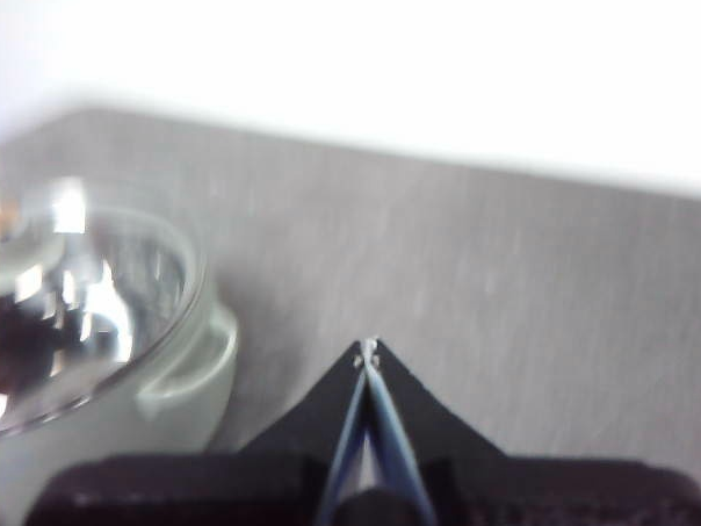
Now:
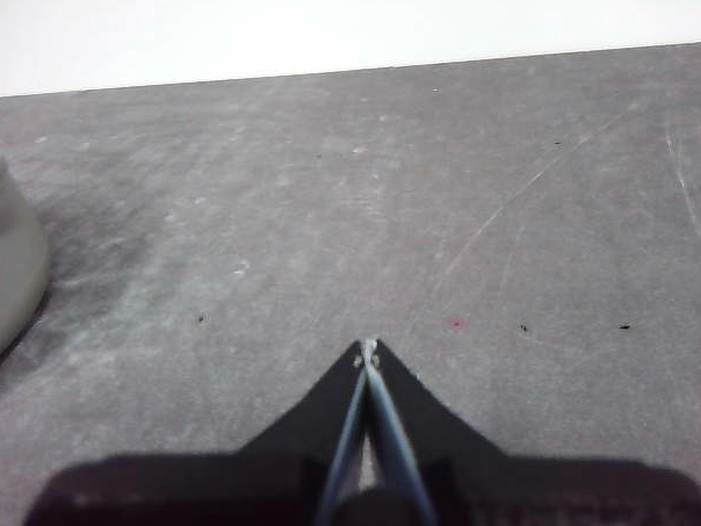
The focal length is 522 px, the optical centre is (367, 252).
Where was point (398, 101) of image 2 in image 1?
[535, 222]
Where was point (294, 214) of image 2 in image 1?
[428, 350]
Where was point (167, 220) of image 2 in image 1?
[320, 324]
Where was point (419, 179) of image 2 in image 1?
[545, 339]
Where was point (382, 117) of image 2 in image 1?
[517, 241]
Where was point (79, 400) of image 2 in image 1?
hidden
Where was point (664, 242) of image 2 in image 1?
out of view
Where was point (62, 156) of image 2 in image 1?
[232, 214]
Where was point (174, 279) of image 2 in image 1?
hidden
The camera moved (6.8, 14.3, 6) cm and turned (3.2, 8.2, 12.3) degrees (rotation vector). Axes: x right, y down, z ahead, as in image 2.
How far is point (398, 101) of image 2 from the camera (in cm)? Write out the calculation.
In image 1: (535, 222)
Lens distortion: small
Corrected for the turn = (535, 222) rotated by (-3.2, -8.2, -12.3) degrees = (449, 226)
Disparity in y = 226 − 101 = 125 px
Pixels from centre = 226 − 252 = -26 px
Depth = (focal length × move down − pixels from centre × move ahead) ÷ disparity = (522 × 14.3 − (-26) × 6) ÷ 125 = (7464.6 − (-156)) ÷ 125 = 7620.6 ÷ 125 = 61.0 cm
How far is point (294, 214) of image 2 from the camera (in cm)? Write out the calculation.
In image 1: (428, 350)
Lens distortion: small
Corrected for the turn = (428, 350) rotated by (-3.2, -8.2, -12.3) degrees = (376, 372)
Disparity in y = 372 − 214 = 158 px
Pixels from centre = 372 − 252 = 120 px
Depth = (focal length × move down − pixels from centre × move ahead) ÷ disparity = (522 × 14.3 − 120 × 6) ÷ 158 = (7464.6 − 720) ÷ 158 = 6744.6 ÷ 158 = 42.7 cm
